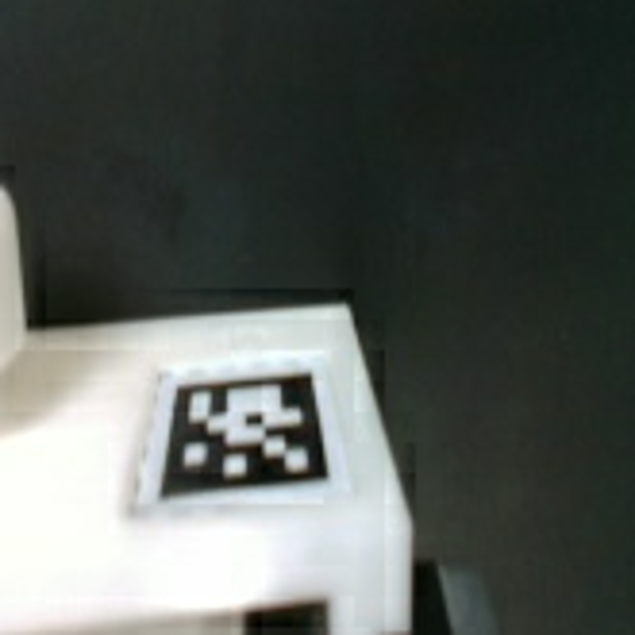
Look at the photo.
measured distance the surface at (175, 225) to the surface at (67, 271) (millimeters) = 18
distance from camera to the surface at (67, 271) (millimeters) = 100
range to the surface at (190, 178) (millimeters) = 100
